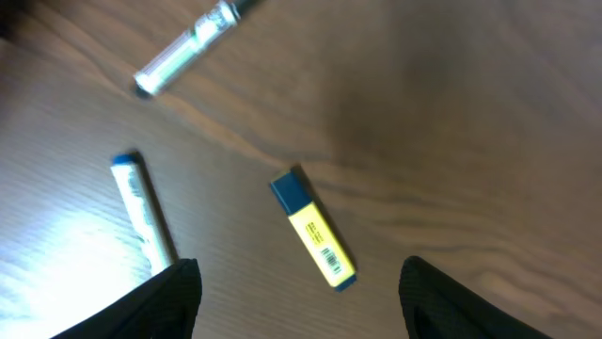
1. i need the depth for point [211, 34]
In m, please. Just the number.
0.244
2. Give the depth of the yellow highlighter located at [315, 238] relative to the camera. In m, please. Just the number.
0.258
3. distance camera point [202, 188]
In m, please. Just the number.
0.258
